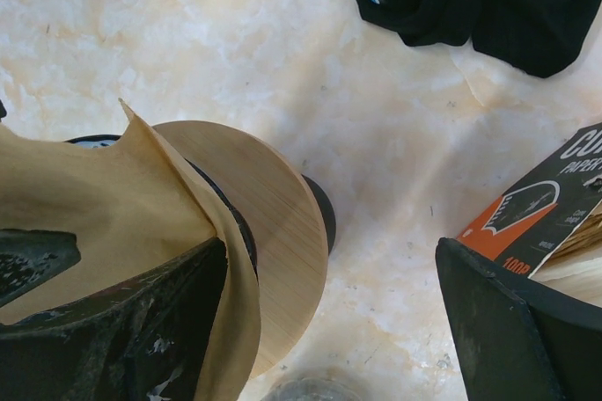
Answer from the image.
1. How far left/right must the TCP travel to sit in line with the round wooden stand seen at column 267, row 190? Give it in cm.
2.8 centimetres to the left.
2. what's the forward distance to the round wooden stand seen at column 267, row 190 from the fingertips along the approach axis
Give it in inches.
Around 1.0 inches forward.
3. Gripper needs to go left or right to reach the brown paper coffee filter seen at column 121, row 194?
Left, as far as I can tell.
